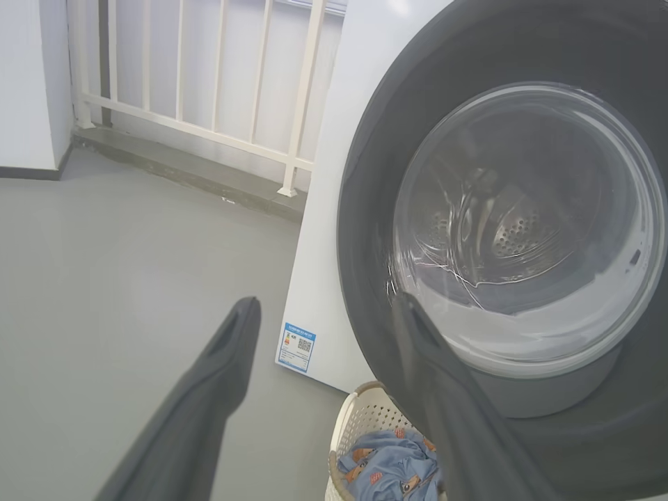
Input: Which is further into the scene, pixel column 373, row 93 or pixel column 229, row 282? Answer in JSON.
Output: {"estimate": "pixel column 229, row 282"}
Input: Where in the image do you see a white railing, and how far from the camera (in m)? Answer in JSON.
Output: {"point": [218, 69], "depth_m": 1.49}
